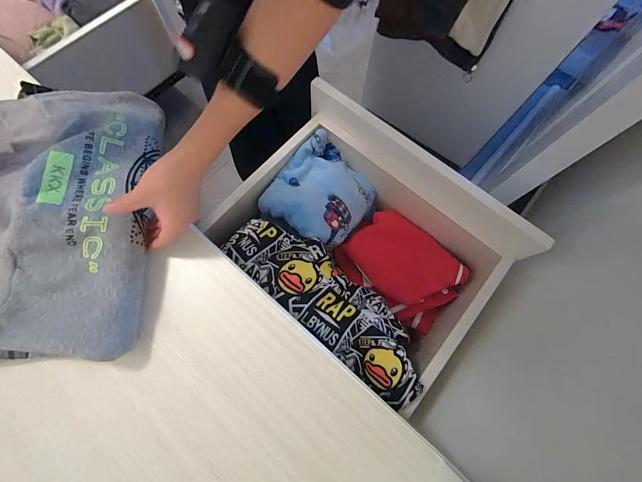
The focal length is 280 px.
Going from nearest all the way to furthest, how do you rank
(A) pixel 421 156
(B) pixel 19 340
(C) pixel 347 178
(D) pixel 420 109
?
(B) pixel 19 340 → (A) pixel 421 156 → (C) pixel 347 178 → (D) pixel 420 109

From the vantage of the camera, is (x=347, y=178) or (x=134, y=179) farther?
(x=347, y=178)

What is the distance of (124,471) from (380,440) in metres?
0.283

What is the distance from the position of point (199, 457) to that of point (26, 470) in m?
0.185

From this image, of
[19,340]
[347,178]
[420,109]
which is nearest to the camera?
[19,340]

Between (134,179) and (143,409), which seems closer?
(143,409)

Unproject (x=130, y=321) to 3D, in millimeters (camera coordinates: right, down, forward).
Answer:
(-221, 94, 328)

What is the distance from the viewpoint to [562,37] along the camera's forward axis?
0.539m

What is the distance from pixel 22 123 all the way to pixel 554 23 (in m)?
0.909

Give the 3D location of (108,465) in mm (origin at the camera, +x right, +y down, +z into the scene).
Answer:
(-232, 246, 309)

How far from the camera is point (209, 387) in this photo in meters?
0.336

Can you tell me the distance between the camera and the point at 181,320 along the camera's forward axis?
36.0 cm

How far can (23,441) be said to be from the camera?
0.320m

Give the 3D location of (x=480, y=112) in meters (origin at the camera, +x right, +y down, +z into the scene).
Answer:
(0.379, -0.306, 0.672)

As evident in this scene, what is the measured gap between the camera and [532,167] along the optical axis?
0.475 m

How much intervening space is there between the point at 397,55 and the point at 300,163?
1.283 feet

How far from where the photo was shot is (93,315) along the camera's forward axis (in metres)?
0.313

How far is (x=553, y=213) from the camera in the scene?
669mm

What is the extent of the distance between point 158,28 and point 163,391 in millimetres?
867

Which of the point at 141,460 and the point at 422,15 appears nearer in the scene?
the point at 141,460

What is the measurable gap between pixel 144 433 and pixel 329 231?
377 millimetres

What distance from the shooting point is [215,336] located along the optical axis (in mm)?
356

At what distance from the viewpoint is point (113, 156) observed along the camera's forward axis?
37.7 centimetres
